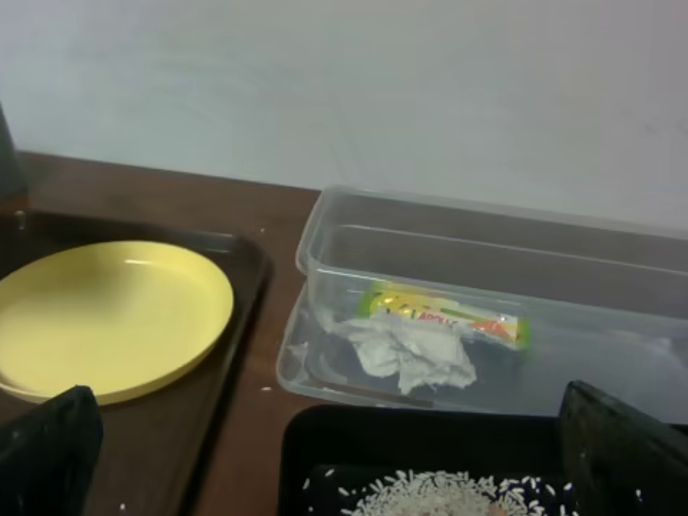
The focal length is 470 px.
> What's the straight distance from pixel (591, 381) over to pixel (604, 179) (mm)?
roughly 306 millimeters
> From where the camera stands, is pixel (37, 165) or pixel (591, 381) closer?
Should be pixel (591, 381).
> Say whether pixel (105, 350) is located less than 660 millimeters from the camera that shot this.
yes
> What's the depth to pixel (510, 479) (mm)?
277 millimeters from the camera.
